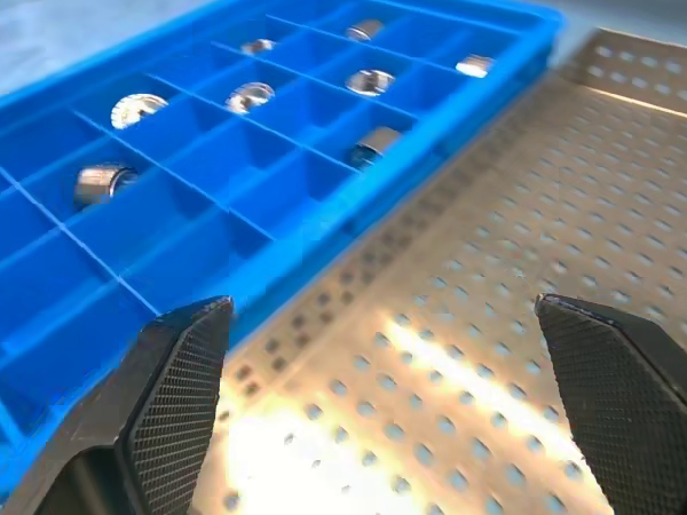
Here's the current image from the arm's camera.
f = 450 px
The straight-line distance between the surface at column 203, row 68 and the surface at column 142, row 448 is 13 in.
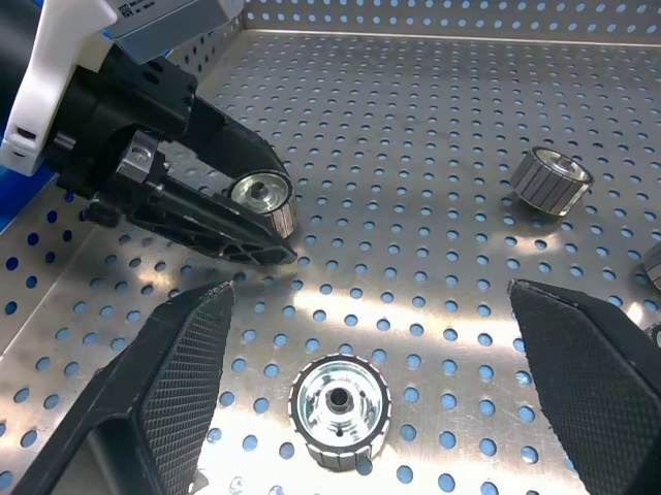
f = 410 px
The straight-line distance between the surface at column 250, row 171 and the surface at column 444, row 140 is 6 in.
